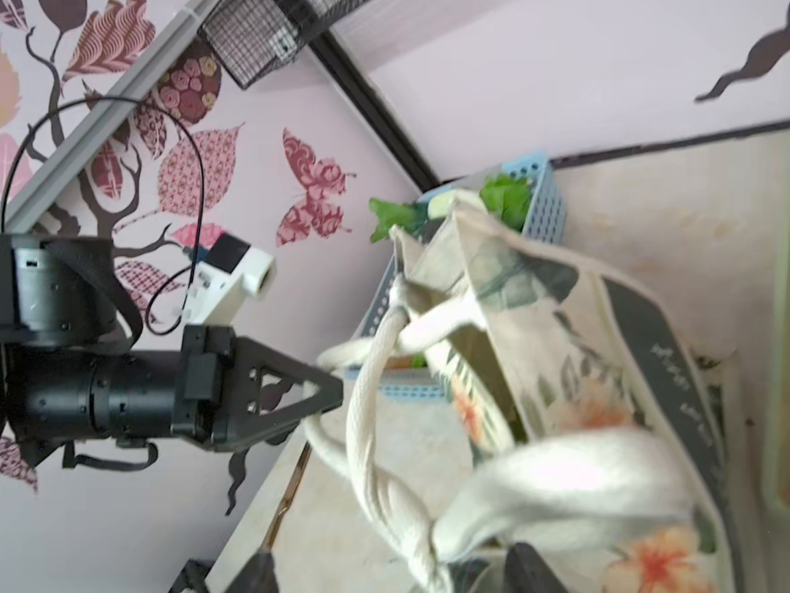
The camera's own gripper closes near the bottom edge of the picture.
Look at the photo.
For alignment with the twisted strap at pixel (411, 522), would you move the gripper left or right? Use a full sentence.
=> In the photo, the twisted strap at pixel (411, 522) is found to the right of the gripper.
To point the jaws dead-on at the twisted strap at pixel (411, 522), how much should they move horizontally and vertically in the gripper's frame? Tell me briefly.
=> Shift 0.010 m right and 0.063 m down.
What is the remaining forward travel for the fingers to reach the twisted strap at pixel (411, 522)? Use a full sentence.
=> The fingertips would come level with the twisted strap at pixel (411, 522) after a forward move of 0.064 m.
